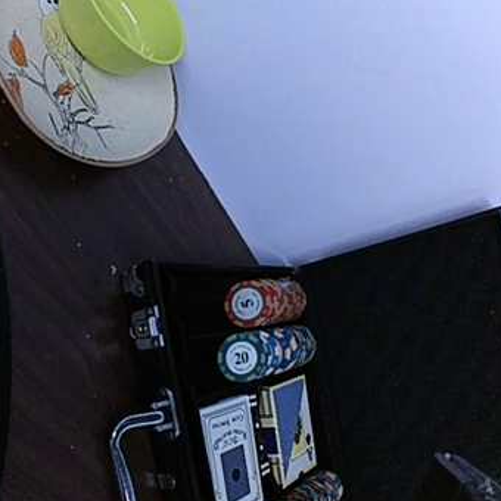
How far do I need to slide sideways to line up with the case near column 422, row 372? 19.2 cm to the right
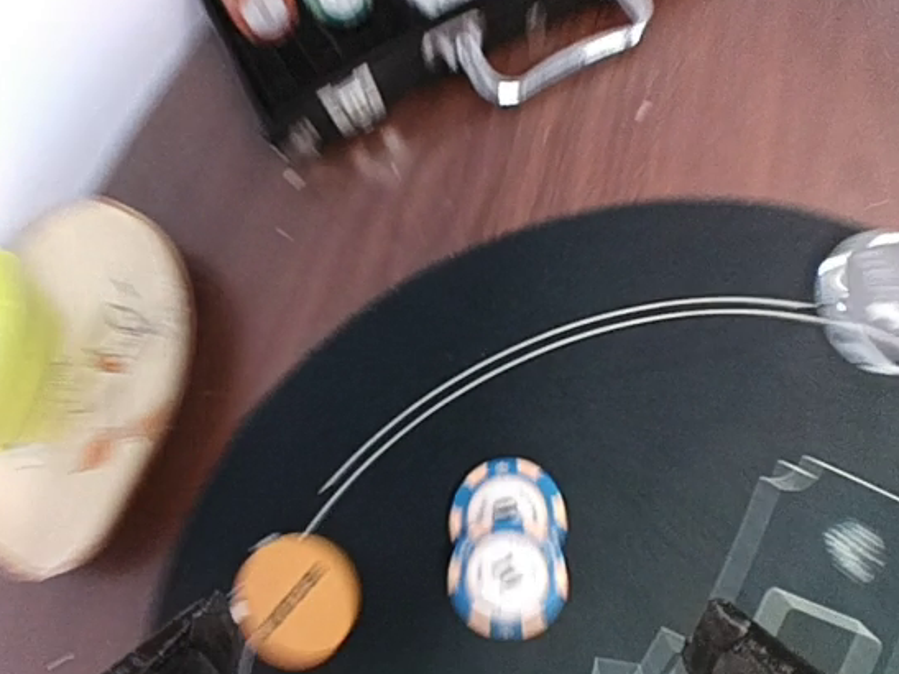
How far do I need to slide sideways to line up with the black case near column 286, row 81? 9.8 cm to the left
